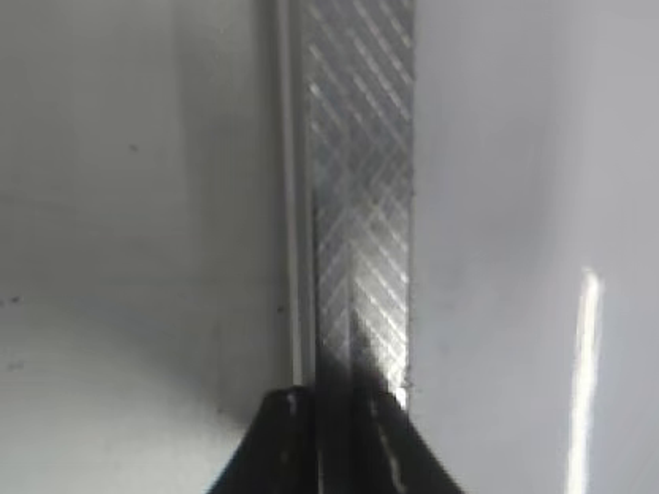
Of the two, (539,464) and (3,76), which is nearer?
(3,76)

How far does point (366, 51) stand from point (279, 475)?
5.7 centimetres

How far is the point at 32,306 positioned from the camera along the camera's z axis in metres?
0.125

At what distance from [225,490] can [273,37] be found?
7.0 centimetres

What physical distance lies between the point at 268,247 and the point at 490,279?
4.1 cm

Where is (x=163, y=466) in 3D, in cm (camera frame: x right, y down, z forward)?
(-3.0, 3.9, 14.0)

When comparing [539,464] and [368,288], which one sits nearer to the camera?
[368,288]

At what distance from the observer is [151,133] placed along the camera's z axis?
122mm

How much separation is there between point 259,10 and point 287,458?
0.223 ft

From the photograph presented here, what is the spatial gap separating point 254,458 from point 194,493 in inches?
2.13

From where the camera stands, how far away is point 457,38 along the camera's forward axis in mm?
127

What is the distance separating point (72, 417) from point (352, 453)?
5.1 cm

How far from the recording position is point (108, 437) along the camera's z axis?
0.443 feet

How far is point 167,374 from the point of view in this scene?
135mm

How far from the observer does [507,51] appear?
0.427 feet

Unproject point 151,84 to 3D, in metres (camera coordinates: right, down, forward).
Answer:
(-0.028, -0.025, 0.120)

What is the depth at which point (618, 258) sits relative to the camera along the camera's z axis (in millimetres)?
149

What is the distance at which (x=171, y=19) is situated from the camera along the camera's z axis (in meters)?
0.118

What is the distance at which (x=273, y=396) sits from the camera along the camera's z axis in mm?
114

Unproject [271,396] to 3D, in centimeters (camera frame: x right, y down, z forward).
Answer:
(-0.8, 2.2, 11.4)
